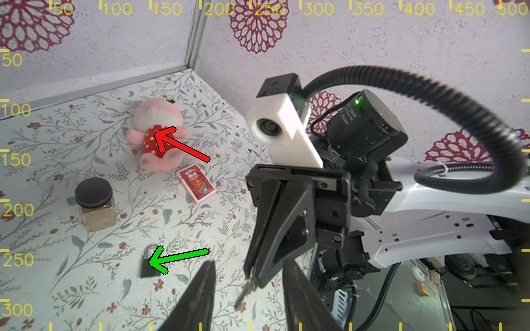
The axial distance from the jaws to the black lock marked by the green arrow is 0.17 meters.
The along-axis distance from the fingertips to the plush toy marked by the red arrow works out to 0.35 meters.
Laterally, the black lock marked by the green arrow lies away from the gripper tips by 0.18 meters to the left.
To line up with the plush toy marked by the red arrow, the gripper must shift left.
